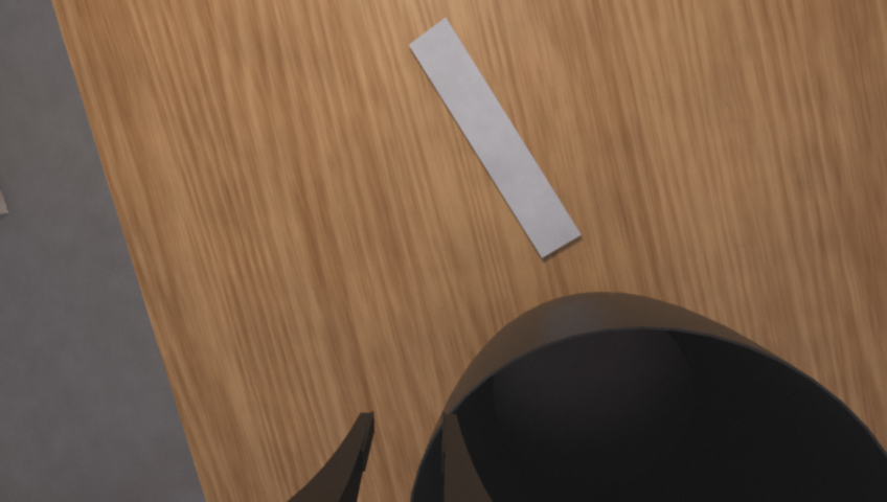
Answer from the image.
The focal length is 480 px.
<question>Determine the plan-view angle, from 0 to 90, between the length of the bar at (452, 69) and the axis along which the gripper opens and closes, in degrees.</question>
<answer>approximately 57°</answer>
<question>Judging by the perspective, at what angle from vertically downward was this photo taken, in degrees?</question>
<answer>approximately 12°</answer>
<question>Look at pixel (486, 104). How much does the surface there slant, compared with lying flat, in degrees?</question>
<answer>approximately 0°</answer>
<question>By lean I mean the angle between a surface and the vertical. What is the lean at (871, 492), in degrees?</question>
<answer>approximately 1°</answer>
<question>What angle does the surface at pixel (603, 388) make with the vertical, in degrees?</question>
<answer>approximately 90°</answer>
